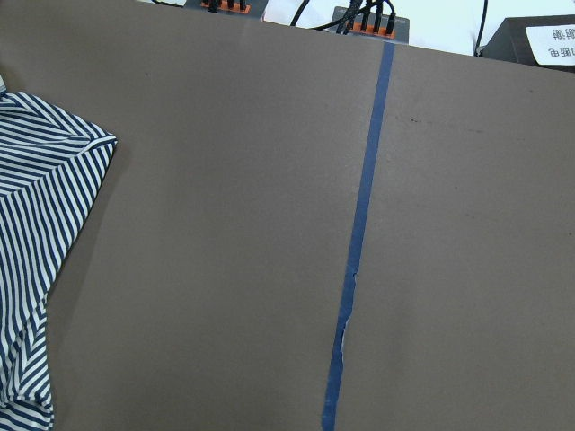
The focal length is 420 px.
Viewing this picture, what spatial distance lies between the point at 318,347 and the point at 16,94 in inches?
13.32

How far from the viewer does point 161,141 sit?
366mm

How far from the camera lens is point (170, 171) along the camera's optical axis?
14.10 inches

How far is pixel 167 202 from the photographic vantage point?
350 millimetres

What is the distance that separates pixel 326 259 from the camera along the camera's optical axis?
0.34 metres

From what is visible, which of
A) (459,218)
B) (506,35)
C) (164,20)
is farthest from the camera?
(506,35)

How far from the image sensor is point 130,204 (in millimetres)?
351

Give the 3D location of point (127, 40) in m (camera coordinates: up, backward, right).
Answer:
(0.164, -0.393, -0.153)

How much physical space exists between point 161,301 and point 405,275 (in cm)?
19.5

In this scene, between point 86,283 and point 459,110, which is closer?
point 86,283

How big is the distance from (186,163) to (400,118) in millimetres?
194

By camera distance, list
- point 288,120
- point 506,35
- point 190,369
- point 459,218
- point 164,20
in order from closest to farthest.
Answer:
1. point 190,369
2. point 459,218
3. point 288,120
4. point 164,20
5. point 506,35

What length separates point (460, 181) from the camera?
357 millimetres

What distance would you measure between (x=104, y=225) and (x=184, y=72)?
0.16 metres

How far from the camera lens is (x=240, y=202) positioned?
35.0 cm

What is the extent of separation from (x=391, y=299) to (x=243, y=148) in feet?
0.58

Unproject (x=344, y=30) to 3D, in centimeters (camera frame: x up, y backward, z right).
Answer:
(20.5, -46.5, 6.2)

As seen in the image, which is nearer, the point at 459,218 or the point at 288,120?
the point at 459,218

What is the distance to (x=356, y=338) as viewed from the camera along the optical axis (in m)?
0.32

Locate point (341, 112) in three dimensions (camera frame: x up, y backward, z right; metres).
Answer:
(0.092, -0.375, 0.048)

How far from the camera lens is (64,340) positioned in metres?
0.32

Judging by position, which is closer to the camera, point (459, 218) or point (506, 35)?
point (459, 218)

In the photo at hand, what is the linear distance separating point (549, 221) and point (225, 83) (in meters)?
0.30
